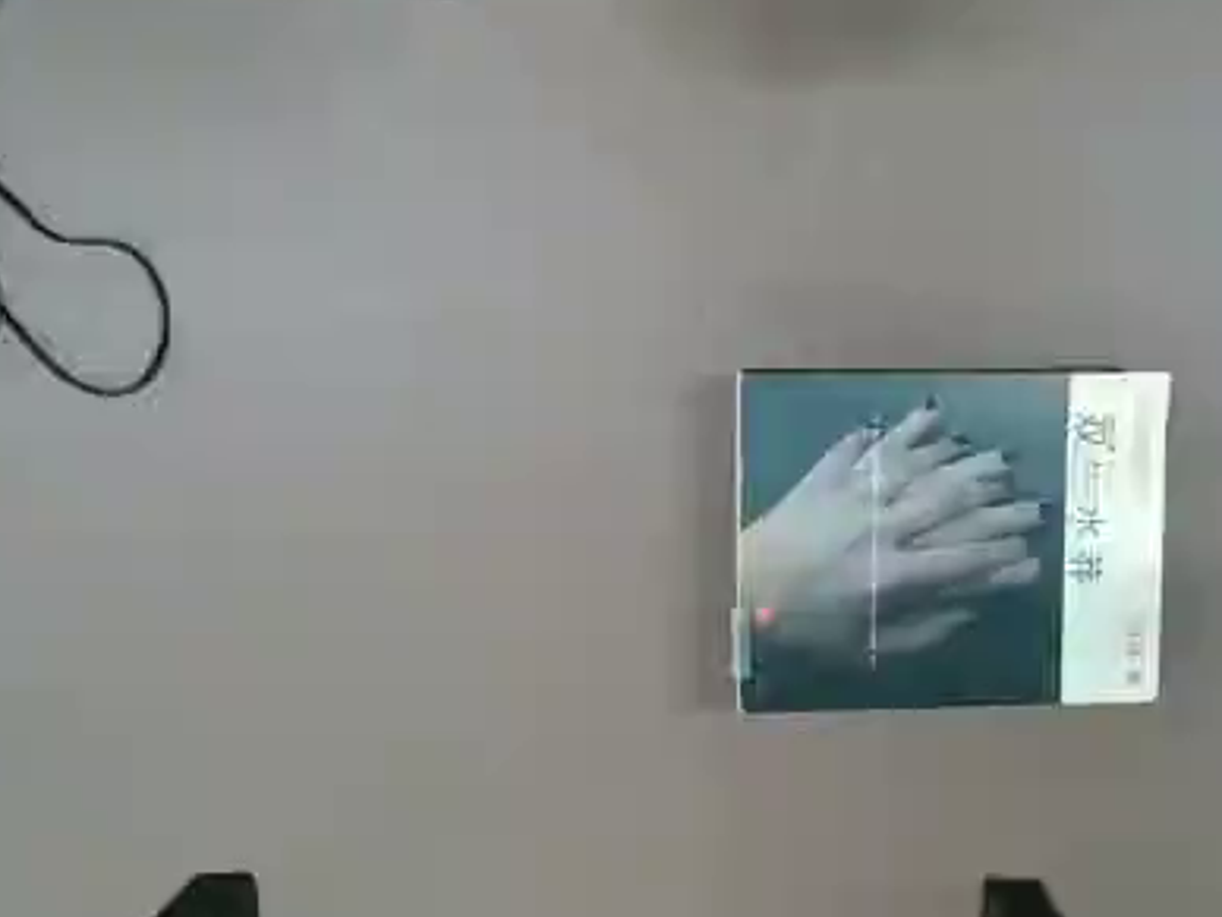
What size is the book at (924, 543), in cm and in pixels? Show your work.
Actual span ~ 20.9 cm
Edges: (738, 543), (1160, 543)
Span in pixels = 1160 - 738 = 422 px
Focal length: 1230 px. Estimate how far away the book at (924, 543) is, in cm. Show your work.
Distance = focal length * actual span / span in pixels = 1230 * 20.9 / 422 = 60.9 cm
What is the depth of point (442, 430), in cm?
61.3
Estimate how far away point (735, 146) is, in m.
0.59
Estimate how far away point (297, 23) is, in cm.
58.8
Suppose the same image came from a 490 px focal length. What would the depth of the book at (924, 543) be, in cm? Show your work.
Distance = focal length * actual span / span in pixels = 490 * 20.9 / 422 = 24.3 cm
